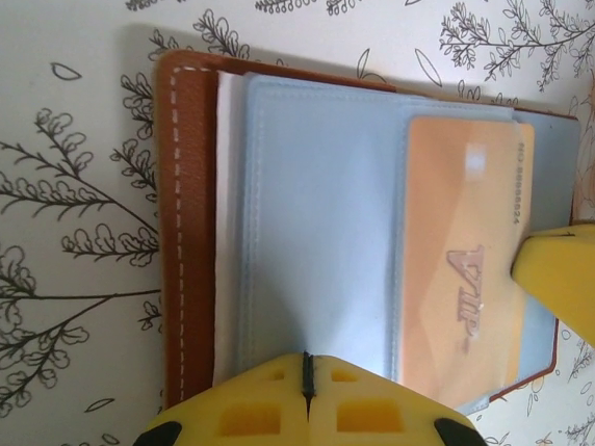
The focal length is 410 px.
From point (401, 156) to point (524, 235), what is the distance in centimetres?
6.3

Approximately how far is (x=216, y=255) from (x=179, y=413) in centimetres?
2.9

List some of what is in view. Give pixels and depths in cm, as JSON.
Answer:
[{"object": "orange credit card", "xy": [462, 259], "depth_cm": 11.5}]

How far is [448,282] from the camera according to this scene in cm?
11.3

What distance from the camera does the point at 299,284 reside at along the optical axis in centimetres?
8.9

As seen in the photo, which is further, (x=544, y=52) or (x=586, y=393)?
(x=586, y=393)

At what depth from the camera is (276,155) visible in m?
0.082

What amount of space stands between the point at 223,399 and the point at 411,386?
6.1cm

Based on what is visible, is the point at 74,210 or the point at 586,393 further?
the point at 586,393

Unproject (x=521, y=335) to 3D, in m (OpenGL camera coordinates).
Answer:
(0.078, -0.039, -0.139)

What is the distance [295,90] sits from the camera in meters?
0.083

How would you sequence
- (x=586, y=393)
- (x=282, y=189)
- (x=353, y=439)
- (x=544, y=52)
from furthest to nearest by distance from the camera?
(x=586, y=393)
(x=544, y=52)
(x=282, y=189)
(x=353, y=439)

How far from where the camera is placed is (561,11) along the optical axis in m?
0.145

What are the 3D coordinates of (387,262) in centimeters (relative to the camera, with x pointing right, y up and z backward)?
(2.2, -1.0, -10.1)

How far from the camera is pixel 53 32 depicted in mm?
66

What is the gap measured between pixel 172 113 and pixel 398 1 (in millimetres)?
68

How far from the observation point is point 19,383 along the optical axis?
0.226 ft

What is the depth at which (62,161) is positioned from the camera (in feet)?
0.225
